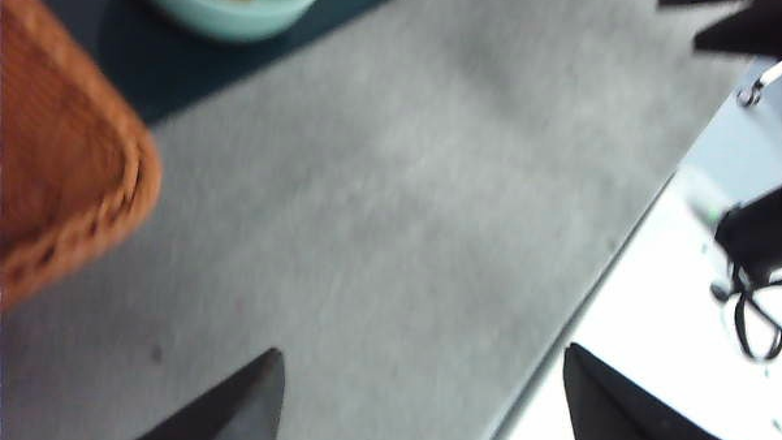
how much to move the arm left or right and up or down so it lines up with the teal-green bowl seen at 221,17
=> left by 11.3 centimetres, up by 6.2 centimetres
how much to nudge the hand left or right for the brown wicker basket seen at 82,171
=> left by 15.4 centimetres
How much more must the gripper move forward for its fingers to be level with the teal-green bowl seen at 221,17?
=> 23.8 centimetres
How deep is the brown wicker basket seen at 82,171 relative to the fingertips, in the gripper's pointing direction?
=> 15.0 centimetres
